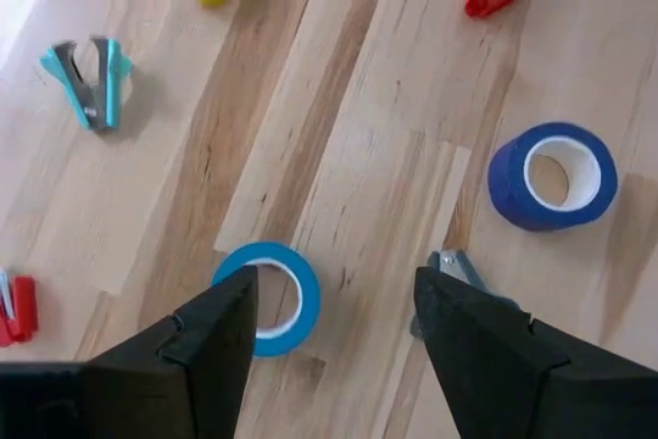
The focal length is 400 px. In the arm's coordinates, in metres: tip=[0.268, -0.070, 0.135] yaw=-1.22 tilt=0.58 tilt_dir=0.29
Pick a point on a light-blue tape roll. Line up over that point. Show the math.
Light-blue tape roll: pixel (267, 296)
Spot straight below the gripper: (314, 303)
Gap right in the picture: about -0.027 m
Gap up in the picture: about 0.005 m
Picture right, in the arm's axes = (cos(yaw), sin(yaw)) = (cos(-1.22), sin(-1.22)) = (0.344, -0.939)
Picture up, in the arm's axes = (-sin(yaw), cos(yaw)) = (0.939, 0.344)
Move = gap right * picture right + gap up * picture up = -0.027 * (0.344, -0.939) + 0.005 * (0.939, 0.344) = (-0.005, 0.027) m
New position = tip + move = (0.268, -0.070) + (-0.005, 0.027) = (0.263, -0.043) m
Length of the move = sqrt((-0.005)^2 + 0.027^2) = 0.027 m
Lined up to begin with (within 0.02 m)? 0.027 >= 0.02, so no
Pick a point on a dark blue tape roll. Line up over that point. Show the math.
Dark blue tape roll: pixel (553, 174)
Spot straight below the gripper: (314, 303)
Gap right in the picture: about 0.151 m
Gap up in the picture: about 0.079 m
Picture right, in the arm's axes = (cos(yaw), sin(yaw)) = (cos(-1.22), sin(-1.22)) = (0.344, -0.939)
Picture up, in the arm's axes = (-sin(yaw), cos(yaw)) = (0.939, 0.344)
Move = gap right * picture right + gap up * picture up = 0.151 * (0.344, -0.939) + 0.079 * (0.939, 0.344) = (0.126, -0.115) m
New position = tip + move = (0.268, -0.070) + (0.126, -0.115) = (0.394, -0.185) m
Length of the move = sqrt(0.126^2 + (-0.115)^2) = 0.171 m
Lined up to begin with (within 0.02 m)? 0.171 >= 0.02, so no
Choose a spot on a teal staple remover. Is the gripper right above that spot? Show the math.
Teal staple remover: pixel (98, 105)
Spot straight below the gripper: (314, 303)
Gap right in the picture: about -0.134 m
Gap up in the picture: about 0.122 m
Picture right, in the arm's axes = (cos(yaw), sin(yaw)) = (cos(-1.22), sin(-1.22)) = (0.344, -0.939)
Picture up, in the arm's axes = (-sin(yaw), cos(yaw)) = (0.939, 0.344)
Move = gap right * picture right + gap up * picture up = -0.134 * (0.344, -0.939) + 0.122 * (0.939, 0.344) = (0.068, 0.168) m
New position = tip + move = (0.268, -0.070) + (0.068, 0.168) = (0.336, 0.098) m
Length of the move = sqrt(0.068^2 + 0.168^2) = 0.181 m
Lined up (within 0.02 m)? 0.181 >= 0.02, so no
